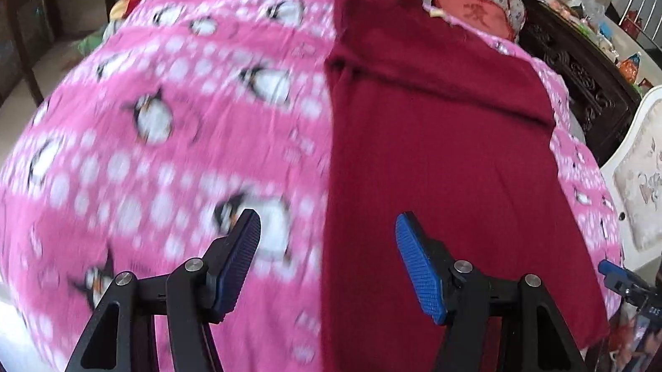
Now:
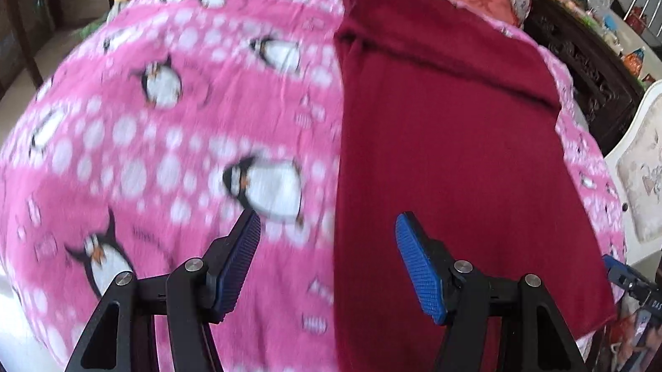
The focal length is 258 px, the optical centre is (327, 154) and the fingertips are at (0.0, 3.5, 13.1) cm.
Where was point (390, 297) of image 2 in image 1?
[374, 326]
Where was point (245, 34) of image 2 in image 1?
[236, 64]
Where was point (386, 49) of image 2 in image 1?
[378, 75]
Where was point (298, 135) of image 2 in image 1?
[287, 170]
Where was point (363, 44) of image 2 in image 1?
[353, 72]
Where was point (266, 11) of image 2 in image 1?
[257, 37]
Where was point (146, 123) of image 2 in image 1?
[139, 159]
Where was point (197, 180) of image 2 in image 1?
[189, 218]
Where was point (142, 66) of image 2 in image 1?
[133, 98]
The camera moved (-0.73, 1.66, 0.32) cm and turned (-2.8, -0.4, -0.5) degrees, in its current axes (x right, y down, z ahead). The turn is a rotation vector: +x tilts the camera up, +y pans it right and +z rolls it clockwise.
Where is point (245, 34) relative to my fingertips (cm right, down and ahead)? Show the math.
In image 1: (236, 64)
Lens distortion: too large to triangulate
Depth ≈ 22.1 cm
Right of the camera ≈ -7.9 cm
Down from the camera ≈ -11.6 cm
Offset = (right, down, depth) − fingertips = (-7.9, -11.6, 22.1) − (0.0, 3.5, 13.1) = (-7.9, -15.1, 9.0) cm
Between the fingers? no
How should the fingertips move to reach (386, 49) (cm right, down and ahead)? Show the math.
In image 1: (378, 75)
Lens distortion: too large to triangulate
Depth ≈ 26.6 cm
Right of the camera ≈ 6.7 cm
Down from the camera ≈ -11.8 cm
Offset = (right, down, depth) − fingertips = (6.7, -11.8, 26.6) − (0.0, 3.5, 13.1) = (6.7, -15.3, 13.5) cm
Between the fingers? no
